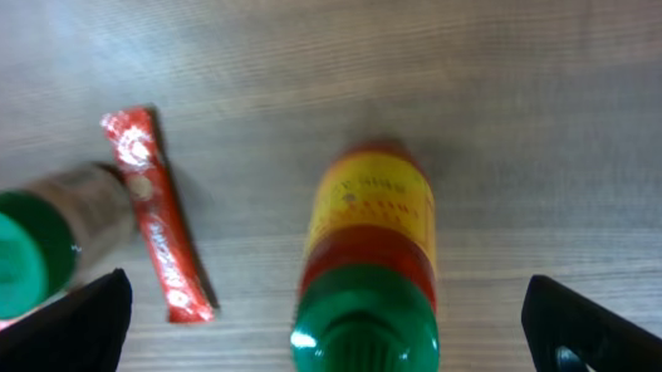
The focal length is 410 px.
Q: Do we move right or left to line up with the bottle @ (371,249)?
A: Confirmed: right.
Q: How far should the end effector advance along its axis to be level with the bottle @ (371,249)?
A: 2.6 centimetres from the fingertips.
